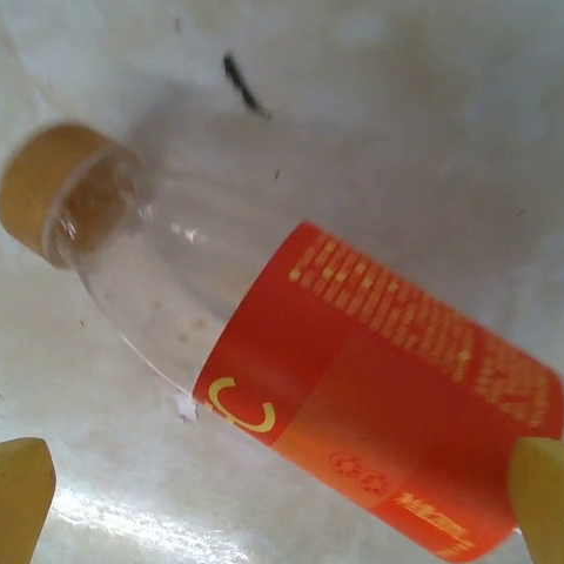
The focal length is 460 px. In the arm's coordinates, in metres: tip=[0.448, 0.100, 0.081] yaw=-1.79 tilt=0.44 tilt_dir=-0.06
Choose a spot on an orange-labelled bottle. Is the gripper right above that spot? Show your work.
Orange-labelled bottle: at (371, 388)
Where the gripper would land: (283, 441)
Gap right in the image ~ 0.020 m
Gap up in the image ~ 0.014 m
Image right, in the arm's axes = (cos(yaw), sin(yaw)) = (cos(-1.79), sin(-1.79)) = (-0.217, -0.976)
Image up, in the arm's axes = (-sin(yaw), cos(yaw)) = (0.976, -0.217)
Move = gap right * image right + gap up * image up = 0.020 * (-0.217, -0.976) + 0.014 * (0.976, -0.217) = (0.009, -0.023) m
Goal = tip + move = (0.448, 0.100) + (0.009, -0.023) = (0.457, 0.077) m
Distance to move = sqrt(0.009**2 + (-0.023)**2) = 0.025 m
Lined up (within 0.02 m)? 0.025 >= 0.02, so no
